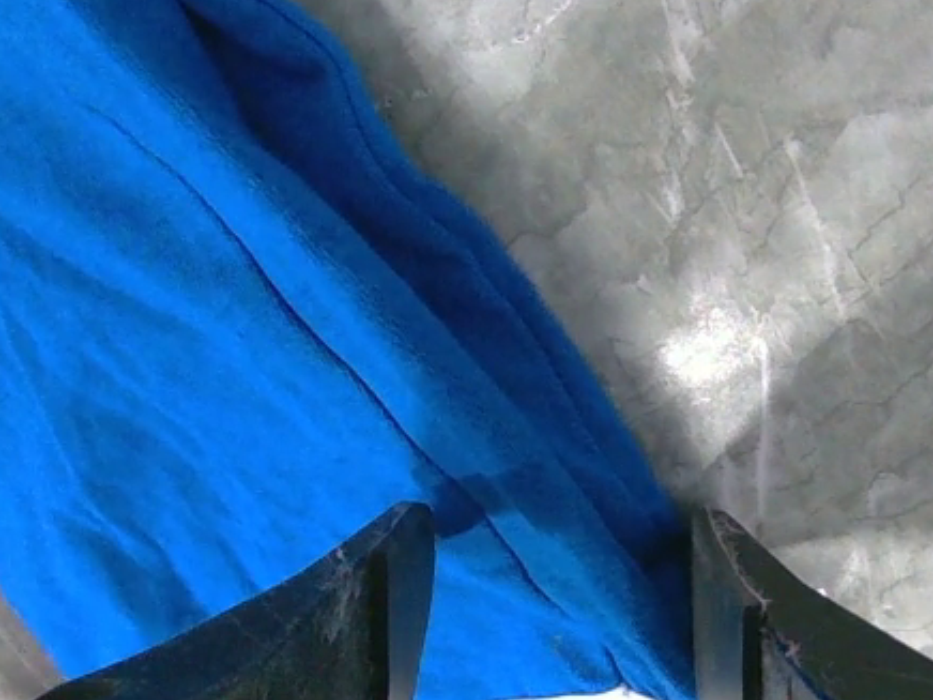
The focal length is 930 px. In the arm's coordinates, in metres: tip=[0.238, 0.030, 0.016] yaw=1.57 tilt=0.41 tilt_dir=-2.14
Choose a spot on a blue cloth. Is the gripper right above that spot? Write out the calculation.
Blue cloth: at (90, 296)
Going straight down, the gripper lands at: (560, 525)
Offset right in the image ≈ -0.075 m
Offset up in the image ≈ 0.032 m
Image right, in the arm's axes = (cos(yaw), sin(yaw)) = (cos(1.57), sin(1.57)) = (0.001, 1.000)
Image up, in the arm's axes = (-sin(yaw), cos(yaw)) = (-1.000, 0.001)
Move = offset right × image right + offset up × image up = -0.075 × (0.001, 1.000) + 0.032 × (-1.000, 0.001) = (-0.032, -0.075) m
New position = tip + move = (0.238, 0.030) + (-0.032, -0.075) = (0.206, -0.045) m
Length of the move = √((-0.032)² + (-0.075)²) = 0.082 m
Lined up (within 0.02 m)? 0.082 ≥ 0.02, so no
